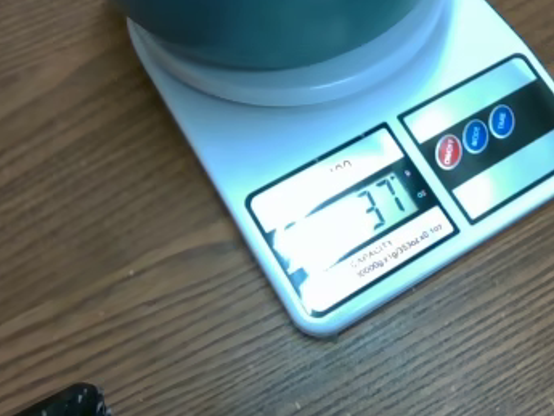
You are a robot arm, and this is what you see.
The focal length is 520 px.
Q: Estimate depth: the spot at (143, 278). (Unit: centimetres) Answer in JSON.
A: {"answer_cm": 22.3}
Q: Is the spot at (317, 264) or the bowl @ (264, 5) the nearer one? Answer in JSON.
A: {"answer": "bowl @ (264, 5)"}
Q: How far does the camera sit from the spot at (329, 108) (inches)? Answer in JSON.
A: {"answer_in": 8.6}
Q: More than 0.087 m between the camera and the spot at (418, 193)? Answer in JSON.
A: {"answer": true}
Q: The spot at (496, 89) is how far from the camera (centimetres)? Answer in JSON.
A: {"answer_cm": 21.7}
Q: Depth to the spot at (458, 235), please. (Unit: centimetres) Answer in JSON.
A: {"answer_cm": 19.9}
